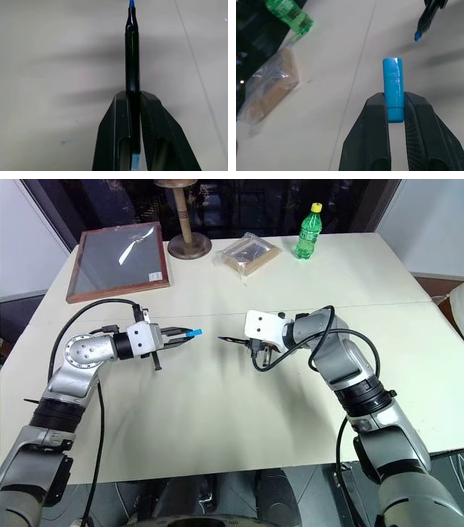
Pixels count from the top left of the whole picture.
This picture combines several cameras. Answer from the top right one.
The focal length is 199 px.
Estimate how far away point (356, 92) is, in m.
0.281
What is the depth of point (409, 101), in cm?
9.0
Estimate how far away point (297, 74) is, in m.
0.435
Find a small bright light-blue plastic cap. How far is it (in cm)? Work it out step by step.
Position in the image: (393, 88)
Opposite edges: (392, 57), (395, 122)
Size in the image = √((395 - 392)² + (122 - 57)²) = 65 px
Actual size ≈ 3.3 cm
Distance = focal length × actual size / size in the image = 199 × 3.3 / 65 = 10.1 cm
